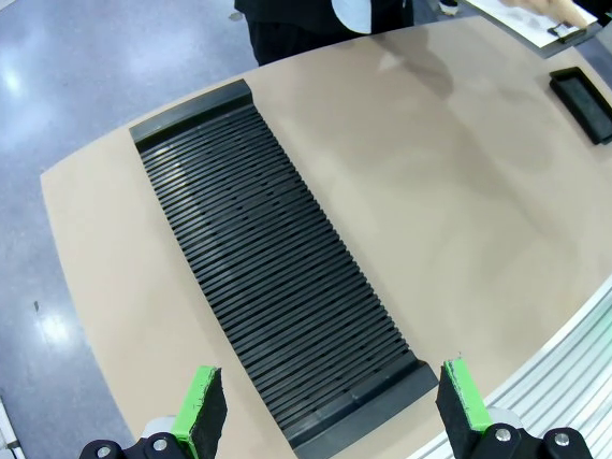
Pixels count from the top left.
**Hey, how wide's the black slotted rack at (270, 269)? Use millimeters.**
177 millimeters

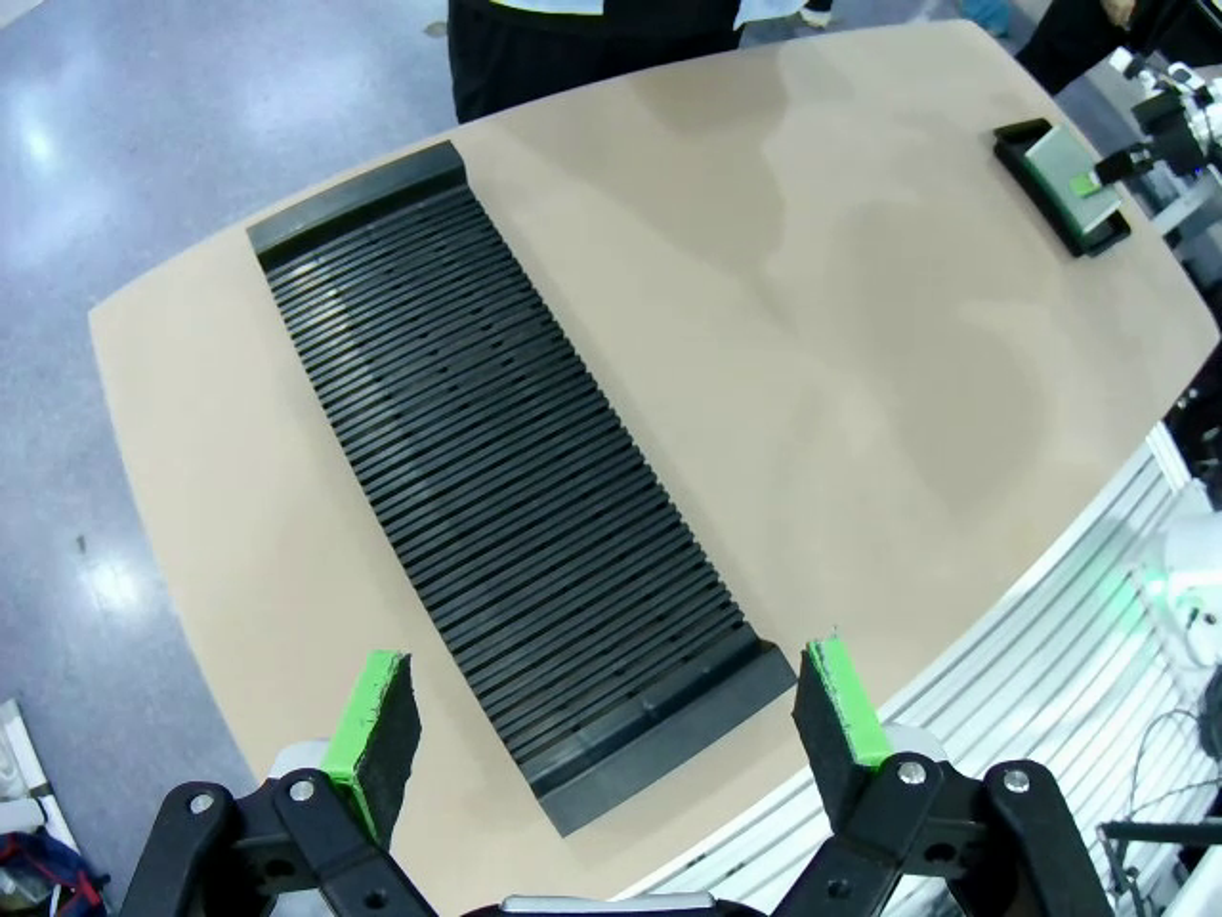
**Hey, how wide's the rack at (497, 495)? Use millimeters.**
176 millimeters

